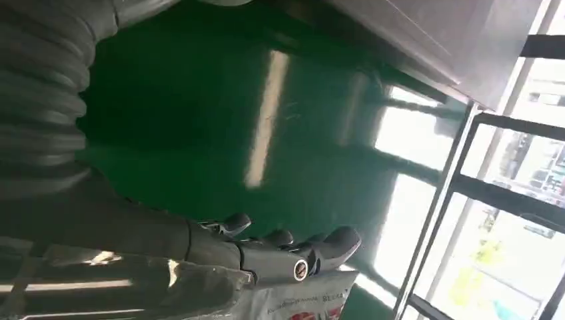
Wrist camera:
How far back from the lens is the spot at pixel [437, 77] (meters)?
About 0.291 m
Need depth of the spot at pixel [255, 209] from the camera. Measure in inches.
About 11.9 in
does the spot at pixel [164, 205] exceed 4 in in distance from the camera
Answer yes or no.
Yes
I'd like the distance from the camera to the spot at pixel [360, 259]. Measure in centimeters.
About 49.2 cm
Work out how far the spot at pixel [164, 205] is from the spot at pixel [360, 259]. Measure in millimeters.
About 368 mm
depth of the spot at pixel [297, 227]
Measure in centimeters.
About 35.7 cm
